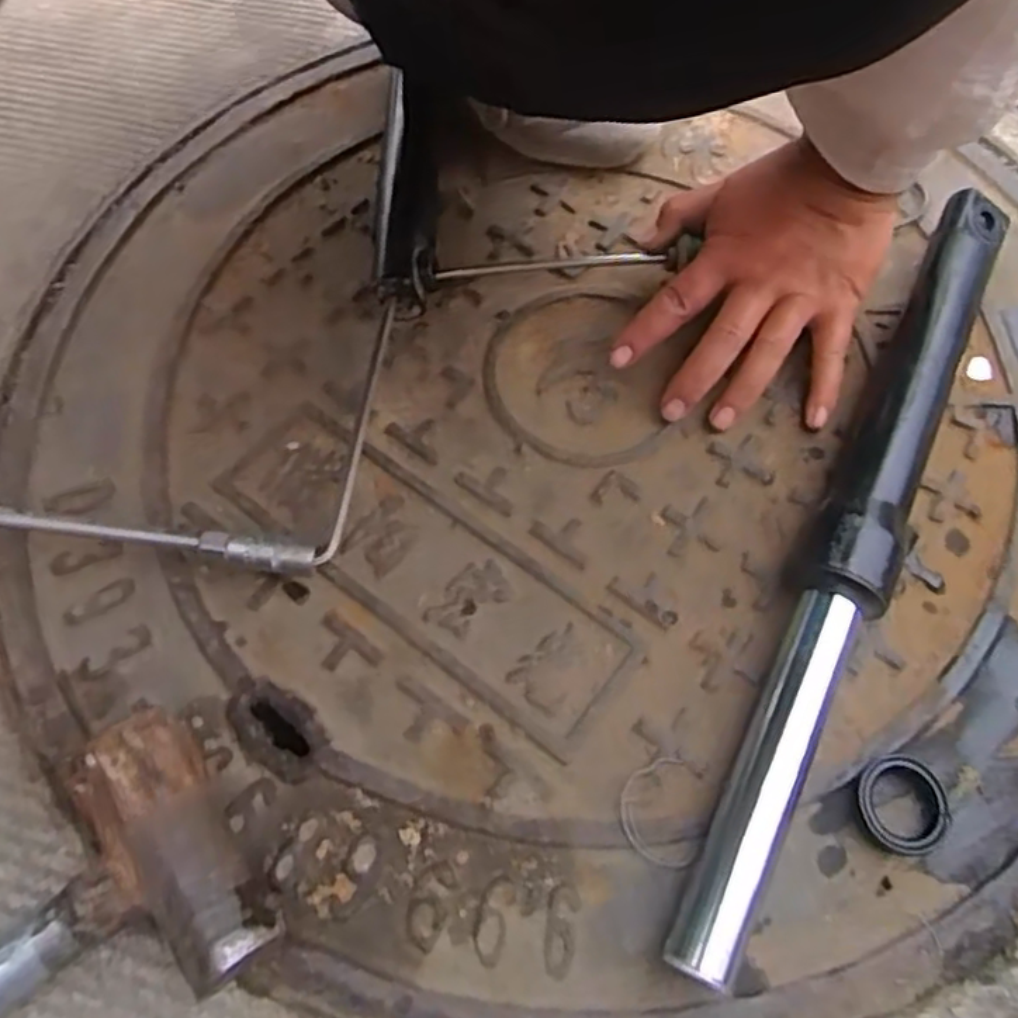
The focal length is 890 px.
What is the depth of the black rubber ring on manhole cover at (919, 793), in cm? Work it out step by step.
Edge pixels: (901, 753), (901, 856)
Physical size ≈ 4.1 cm
Size in the image = 856 - 753 = 103 px
Distance from the camera = focal length · physical size / size in the image = 890 · 4.1 / 103 = 35.4 cm
